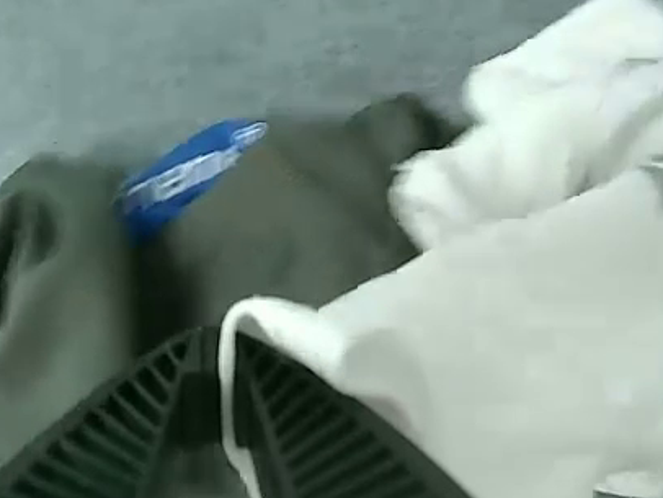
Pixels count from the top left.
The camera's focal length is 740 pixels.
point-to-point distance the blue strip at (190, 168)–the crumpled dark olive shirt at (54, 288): 8.3 centimetres
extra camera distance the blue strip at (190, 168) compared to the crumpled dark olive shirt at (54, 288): 6.0 centimetres
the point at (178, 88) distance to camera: 35.6 centimetres
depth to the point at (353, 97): 33.2 centimetres
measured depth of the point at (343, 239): 26.1 centimetres
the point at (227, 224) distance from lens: 27.3 centimetres
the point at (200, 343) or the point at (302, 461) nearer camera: The point at (302, 461)
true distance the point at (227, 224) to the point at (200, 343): 15.1 centimetres
